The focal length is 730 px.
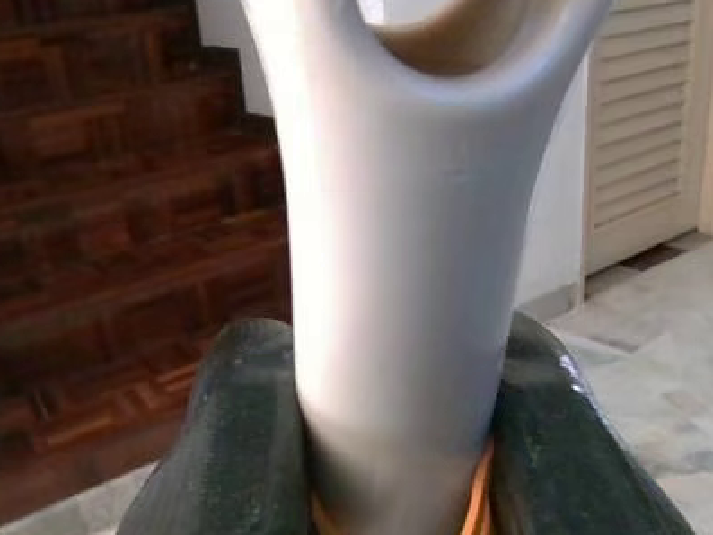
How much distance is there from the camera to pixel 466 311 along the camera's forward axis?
6.3 cm

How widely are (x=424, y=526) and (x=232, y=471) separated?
0.02 metres

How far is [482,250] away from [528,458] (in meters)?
0.02

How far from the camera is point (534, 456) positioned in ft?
0.22

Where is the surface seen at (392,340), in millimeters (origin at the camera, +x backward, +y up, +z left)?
(-63, -6, -3)

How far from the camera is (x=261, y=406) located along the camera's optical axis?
6.9cm

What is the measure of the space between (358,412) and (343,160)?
2.3cm

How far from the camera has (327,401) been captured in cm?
6.8

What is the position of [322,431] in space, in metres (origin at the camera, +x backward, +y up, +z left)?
(-0.070, -0.016, 0.003)

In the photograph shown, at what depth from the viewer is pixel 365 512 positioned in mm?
71

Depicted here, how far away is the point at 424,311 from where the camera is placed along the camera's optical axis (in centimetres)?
6.2

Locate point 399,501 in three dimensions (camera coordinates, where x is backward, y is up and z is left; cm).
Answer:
(-7.1, -2.3, -0.4)

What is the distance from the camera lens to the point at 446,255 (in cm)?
6.1

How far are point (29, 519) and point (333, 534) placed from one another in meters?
1.25

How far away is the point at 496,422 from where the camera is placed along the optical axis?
74 mm

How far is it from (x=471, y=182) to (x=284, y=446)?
0.03 m

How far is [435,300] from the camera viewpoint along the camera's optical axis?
6.2 centimetres
